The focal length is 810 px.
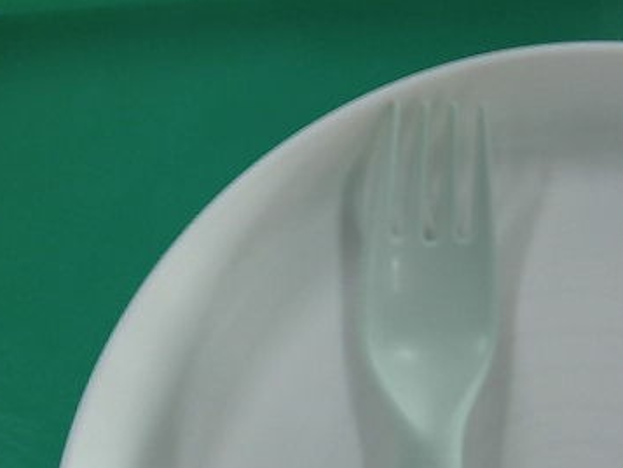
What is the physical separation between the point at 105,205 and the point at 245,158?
0.028 meters

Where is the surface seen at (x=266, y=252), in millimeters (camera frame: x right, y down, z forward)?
(-8, 3, 145)

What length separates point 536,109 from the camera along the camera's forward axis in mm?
140

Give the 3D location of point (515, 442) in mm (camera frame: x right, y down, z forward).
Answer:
(38, 39, 146)

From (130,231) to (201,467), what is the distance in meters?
0.047

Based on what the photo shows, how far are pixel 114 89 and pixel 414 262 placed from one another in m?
0.067

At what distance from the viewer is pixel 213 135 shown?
0.160 m

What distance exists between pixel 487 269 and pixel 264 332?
0.042 metres

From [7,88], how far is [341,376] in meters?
0.085

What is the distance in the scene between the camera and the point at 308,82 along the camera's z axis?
0.159 m

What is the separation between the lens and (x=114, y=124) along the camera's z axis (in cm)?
16.3

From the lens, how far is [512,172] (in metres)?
0.146

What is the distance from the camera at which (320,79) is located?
0.521 ft

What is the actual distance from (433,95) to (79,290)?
77 mm

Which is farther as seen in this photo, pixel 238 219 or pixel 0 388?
pixel 0 388

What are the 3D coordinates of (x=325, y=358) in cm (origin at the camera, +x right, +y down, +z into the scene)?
(0.3, 2.3, 15.0)

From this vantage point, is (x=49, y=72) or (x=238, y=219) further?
(x=49, y=72)

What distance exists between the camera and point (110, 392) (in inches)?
5.42

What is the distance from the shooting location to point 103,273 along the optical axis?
0.527 ft

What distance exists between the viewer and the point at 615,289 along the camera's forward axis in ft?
0.479
